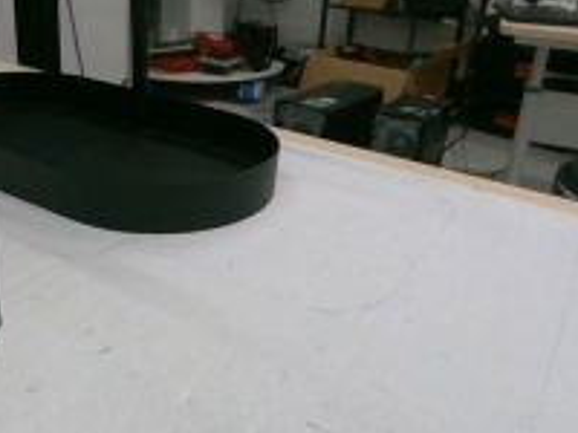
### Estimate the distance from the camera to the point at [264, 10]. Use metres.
about 3.44 m

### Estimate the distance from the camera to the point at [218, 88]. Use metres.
about 3.02 m

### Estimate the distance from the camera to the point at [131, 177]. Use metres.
about 0.40 m

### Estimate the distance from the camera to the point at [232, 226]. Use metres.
about 0.35 m

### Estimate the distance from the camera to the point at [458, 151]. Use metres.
about 2.61 m

